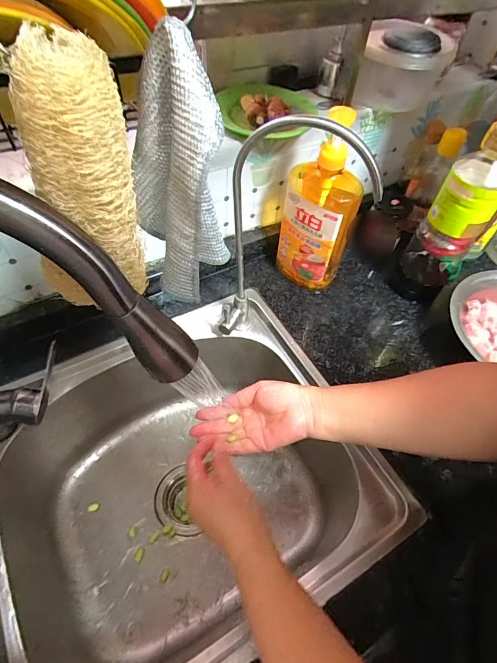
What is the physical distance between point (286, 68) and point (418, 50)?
0.183 metres

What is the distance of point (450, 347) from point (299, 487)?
0.330 m

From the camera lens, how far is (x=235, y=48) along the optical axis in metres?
0.512

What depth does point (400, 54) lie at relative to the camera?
1.640 ft

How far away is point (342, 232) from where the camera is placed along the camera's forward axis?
564 millimetres

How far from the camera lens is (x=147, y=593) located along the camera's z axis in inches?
20.89

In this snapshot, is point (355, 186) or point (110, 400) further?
point (110, 400)

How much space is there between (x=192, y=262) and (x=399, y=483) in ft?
1.234

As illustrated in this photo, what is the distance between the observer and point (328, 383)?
0.525 m

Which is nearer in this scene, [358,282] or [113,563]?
[113,563]

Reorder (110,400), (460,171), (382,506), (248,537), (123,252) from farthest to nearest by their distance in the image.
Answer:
(110,400) → (460,171) → (382,506) → (248,537) → (123,252)

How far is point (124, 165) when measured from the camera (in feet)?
0.737

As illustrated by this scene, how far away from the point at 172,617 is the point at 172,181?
1.863 feet

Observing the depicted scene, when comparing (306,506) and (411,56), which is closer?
(411,56)

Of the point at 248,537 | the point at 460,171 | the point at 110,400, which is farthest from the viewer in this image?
the point at 110,400

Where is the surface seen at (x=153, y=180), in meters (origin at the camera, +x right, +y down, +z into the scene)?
(-0.071, -0.113, 0.276)

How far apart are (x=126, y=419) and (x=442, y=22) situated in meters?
0.803

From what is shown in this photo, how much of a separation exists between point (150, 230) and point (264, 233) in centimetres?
35.7

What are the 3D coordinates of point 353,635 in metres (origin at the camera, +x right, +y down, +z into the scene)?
(0.101, 0.294, 0.359)

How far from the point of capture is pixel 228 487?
375 mm

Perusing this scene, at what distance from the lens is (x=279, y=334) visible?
0.572 meters

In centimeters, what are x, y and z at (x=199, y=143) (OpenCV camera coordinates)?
(-2.9, -11.3, 22.2)

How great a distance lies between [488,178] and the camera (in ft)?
1.609
